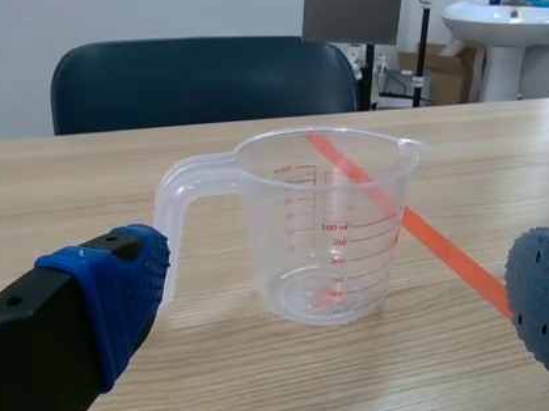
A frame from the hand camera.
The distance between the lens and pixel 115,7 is 97 centimeters.
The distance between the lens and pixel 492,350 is 25 centimeters.
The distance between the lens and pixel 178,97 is 72 centimeters.
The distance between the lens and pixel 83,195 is 44 centimeters.
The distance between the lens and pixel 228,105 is 73 centimeters.
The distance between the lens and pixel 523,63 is 253 centimeters.
